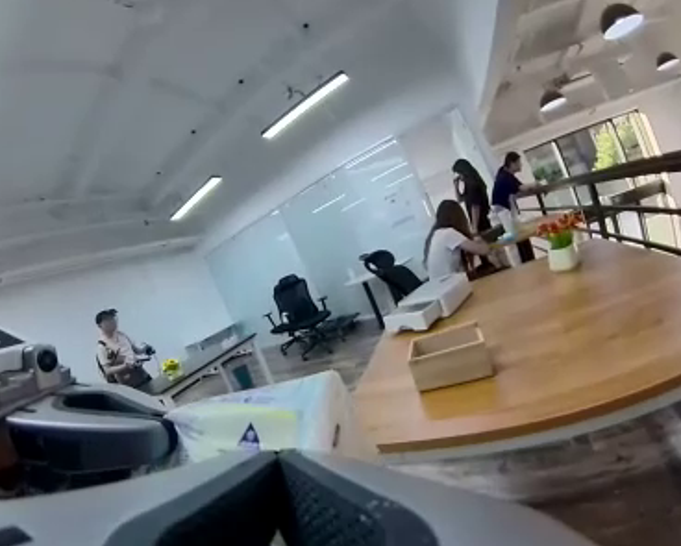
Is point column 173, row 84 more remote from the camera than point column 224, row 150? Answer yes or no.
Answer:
No.
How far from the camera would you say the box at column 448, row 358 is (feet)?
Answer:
1.8
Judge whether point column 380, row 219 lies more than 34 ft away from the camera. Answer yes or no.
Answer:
No.
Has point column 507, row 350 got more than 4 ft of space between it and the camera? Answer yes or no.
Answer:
No.
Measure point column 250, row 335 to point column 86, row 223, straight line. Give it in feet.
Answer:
11.7
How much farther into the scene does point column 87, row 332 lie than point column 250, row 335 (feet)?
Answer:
1.7
